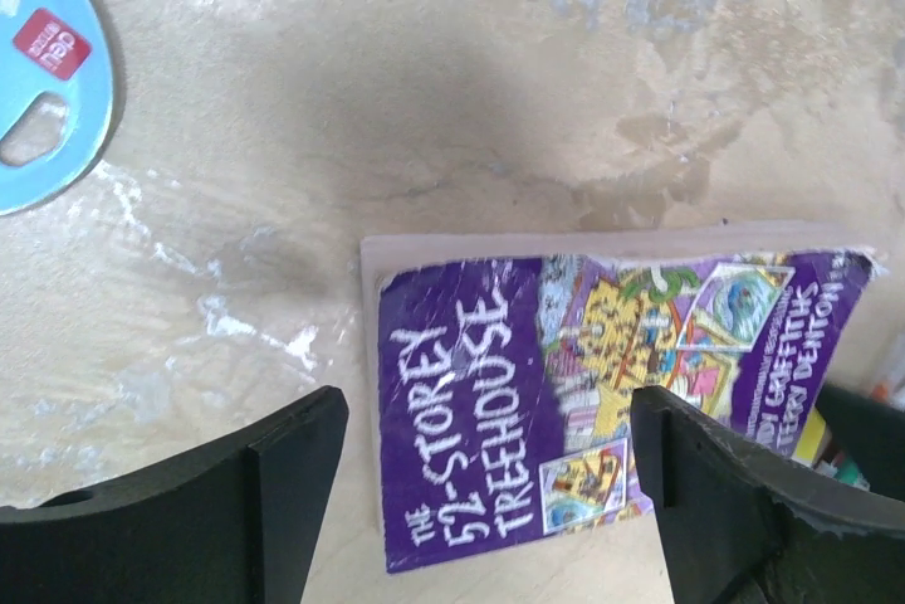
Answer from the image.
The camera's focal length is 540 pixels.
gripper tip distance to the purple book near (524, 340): 3.5 centimeters
